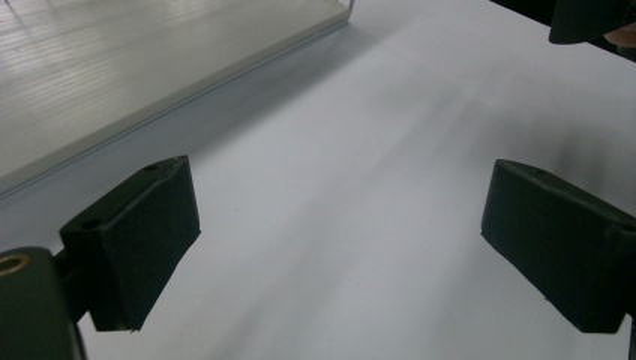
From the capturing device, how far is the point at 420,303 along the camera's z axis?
6.89 inches

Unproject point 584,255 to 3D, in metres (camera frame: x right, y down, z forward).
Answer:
(0.050, 0.014, 0.060)

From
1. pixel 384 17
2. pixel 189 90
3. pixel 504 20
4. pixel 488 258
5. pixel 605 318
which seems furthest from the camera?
pixel 504 20

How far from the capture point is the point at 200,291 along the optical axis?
0.159 metres

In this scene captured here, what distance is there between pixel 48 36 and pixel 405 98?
0.274 meters

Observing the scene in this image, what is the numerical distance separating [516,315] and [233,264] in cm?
15.9

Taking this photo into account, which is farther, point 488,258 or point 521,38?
point 521,38

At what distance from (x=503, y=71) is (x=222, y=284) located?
0.346m

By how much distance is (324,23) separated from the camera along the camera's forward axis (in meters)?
0.310

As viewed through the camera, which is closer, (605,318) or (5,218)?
(605,318)

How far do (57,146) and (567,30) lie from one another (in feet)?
0.820

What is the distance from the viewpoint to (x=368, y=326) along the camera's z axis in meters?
0.163

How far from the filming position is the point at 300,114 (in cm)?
24.7

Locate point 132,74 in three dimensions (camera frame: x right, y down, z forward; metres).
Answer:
(-0.127, -0.072, 0.221)

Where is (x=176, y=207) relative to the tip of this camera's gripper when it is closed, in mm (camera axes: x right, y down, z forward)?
(-45, 5, -32)

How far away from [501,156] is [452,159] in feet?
0.154

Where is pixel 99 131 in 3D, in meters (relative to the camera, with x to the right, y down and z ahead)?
(-0.128, -0.029, 0.189)

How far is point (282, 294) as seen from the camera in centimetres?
16.5

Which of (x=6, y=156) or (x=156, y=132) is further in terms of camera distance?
(x=156, y=132)

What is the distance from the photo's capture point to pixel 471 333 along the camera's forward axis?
17.0cm

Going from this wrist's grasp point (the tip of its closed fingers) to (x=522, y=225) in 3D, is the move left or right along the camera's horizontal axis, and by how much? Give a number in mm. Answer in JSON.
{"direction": "right", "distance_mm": 37}

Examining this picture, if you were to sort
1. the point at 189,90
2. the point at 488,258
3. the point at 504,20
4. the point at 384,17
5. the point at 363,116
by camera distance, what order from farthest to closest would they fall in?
the point at 504,20
the point at 384,17
the point at 363,116
the point at 189,90
the point at 488,258

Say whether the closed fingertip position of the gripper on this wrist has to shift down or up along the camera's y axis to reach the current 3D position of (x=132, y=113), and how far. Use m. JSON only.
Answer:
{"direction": "up", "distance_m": 0.043}

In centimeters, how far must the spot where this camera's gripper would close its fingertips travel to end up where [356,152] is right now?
12.6

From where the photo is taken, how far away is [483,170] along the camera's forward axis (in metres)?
0.246

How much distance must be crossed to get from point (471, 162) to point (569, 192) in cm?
20.0

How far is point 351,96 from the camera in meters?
0.271
